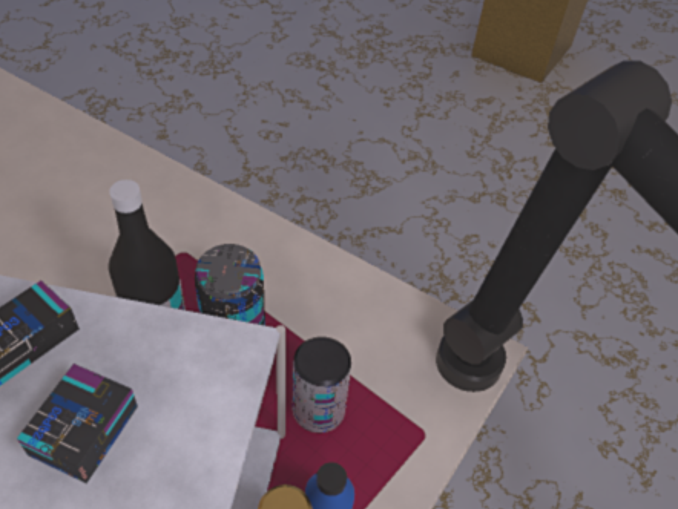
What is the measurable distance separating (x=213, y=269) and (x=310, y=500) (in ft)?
0.97

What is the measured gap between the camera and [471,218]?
199.1cm

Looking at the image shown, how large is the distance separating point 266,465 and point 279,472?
19 mm

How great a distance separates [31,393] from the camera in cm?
64.3

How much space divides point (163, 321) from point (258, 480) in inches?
9.89

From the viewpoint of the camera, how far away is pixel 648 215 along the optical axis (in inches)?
80.14

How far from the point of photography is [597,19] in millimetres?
2656

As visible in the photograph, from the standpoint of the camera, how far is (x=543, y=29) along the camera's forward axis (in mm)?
2271

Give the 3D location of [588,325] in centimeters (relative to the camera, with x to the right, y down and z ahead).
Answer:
(59.8, 17.3, 178.1)

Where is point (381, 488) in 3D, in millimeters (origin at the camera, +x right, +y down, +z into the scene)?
(49, 275, 847)

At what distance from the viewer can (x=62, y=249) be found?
3.449 feet

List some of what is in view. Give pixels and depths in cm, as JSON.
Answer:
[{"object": "can", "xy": [321, 384], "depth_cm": 79.6}]

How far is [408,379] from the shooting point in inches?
37.23

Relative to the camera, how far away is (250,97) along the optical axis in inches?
89.59
